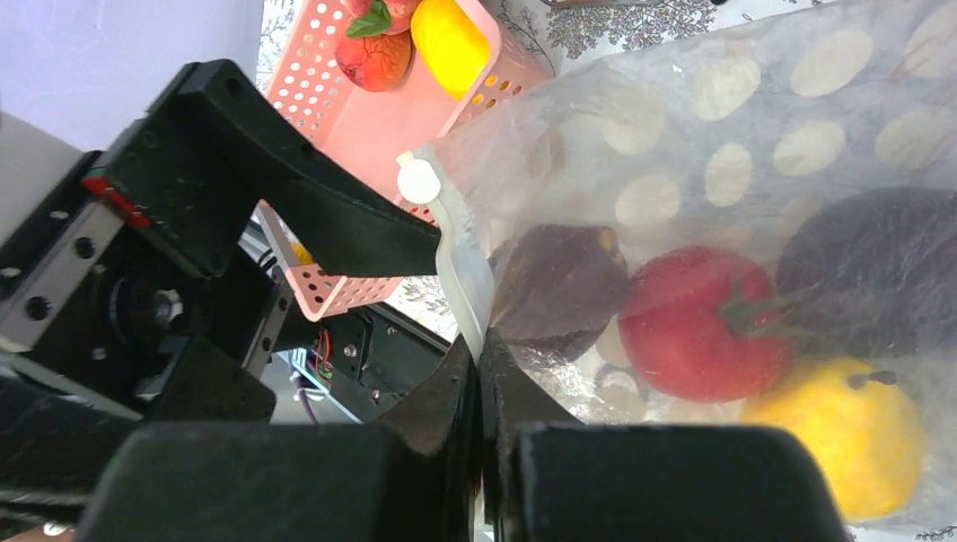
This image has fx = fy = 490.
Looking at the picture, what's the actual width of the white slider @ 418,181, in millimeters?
16 mm

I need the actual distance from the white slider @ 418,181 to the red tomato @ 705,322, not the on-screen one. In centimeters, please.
15.9 cm

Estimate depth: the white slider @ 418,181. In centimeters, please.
17.6 cm

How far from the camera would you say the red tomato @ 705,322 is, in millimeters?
241 mm

